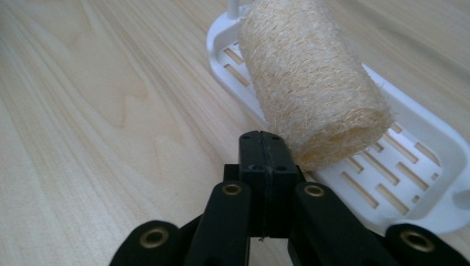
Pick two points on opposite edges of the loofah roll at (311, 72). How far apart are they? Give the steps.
Actual size ≈ 4.4 cm
Edge pixels: (261, 106), (347, 50)
Apparent size = √((347 − 261)² + (106 − 50)²) = 103 px
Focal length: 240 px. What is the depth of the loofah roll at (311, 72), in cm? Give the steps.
Distance = focal length × actual size ÷ apparent size = 240 × 4.4 ÷ 103 = 10.3 cm
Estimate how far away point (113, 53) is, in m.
0.166
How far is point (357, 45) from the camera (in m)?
0.169
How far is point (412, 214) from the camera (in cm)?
11.2
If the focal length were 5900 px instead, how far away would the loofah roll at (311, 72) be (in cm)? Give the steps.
Distance = focal length × actual size ÷ apparent size = 5900 × 4.4 ÷ 103 = 252.0 cm
